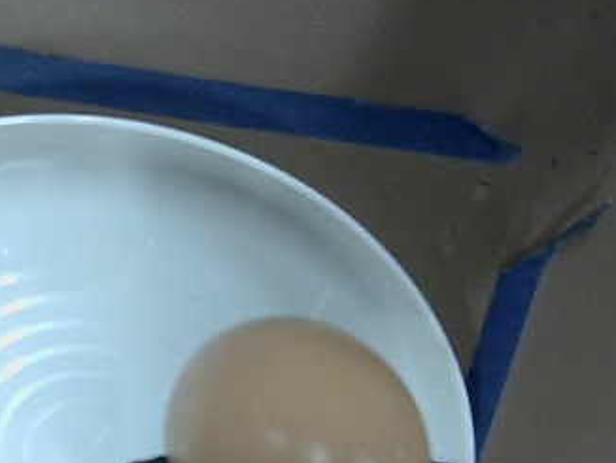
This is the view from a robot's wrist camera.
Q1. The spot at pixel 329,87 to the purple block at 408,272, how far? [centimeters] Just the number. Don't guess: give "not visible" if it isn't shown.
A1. not visible

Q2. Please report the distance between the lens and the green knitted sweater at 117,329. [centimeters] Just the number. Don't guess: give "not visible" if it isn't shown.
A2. not visible

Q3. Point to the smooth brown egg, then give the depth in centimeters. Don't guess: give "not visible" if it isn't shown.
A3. 299,448, 13 centimeters

